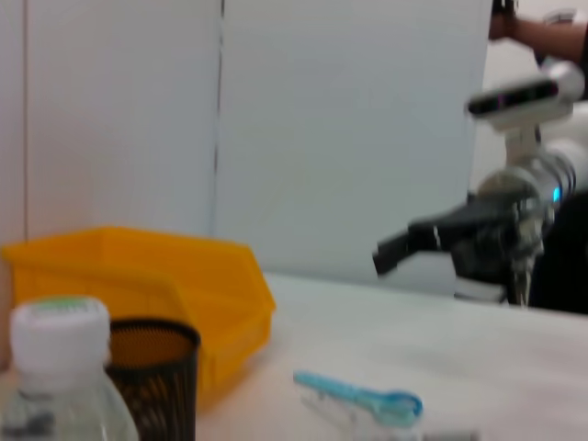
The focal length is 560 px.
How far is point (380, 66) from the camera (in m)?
0.830
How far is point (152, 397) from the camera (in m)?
0.332
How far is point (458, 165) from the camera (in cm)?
83.4
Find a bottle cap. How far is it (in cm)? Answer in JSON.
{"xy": [60, 334], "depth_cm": 18.6}
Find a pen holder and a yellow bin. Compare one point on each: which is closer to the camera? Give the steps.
Pen holder: at (153, 353), depth ≈ 39.7 cm
Yellow bin: at (205, 284), depth ≈ 58.2 cm
Depths: 39.7 < 58.2
Closer: pen holder
